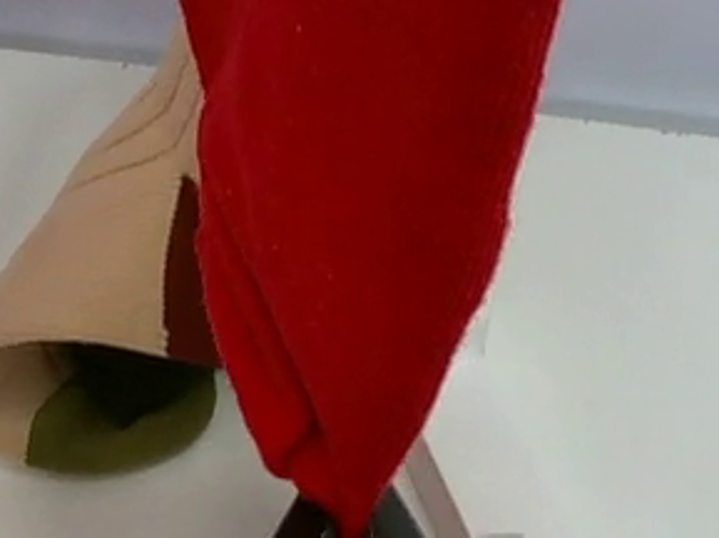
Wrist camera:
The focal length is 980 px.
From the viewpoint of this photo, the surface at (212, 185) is one hundred thirty-six millimetres away.
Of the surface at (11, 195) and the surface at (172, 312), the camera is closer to the surface at (172, 312).
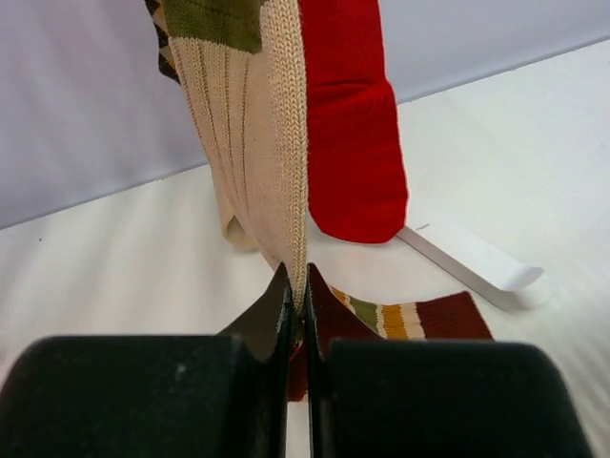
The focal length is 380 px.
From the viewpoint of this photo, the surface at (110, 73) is four hundred seven millimetres away.
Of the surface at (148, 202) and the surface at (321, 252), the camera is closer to the surface at (321, 252).
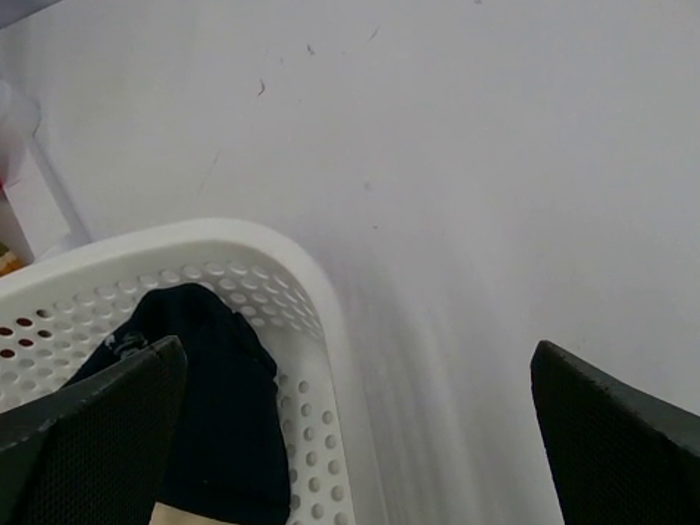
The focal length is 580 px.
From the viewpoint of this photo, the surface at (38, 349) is two hundred ninety-three millimetres away.
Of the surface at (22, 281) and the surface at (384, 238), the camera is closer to the surface at (22, 281).
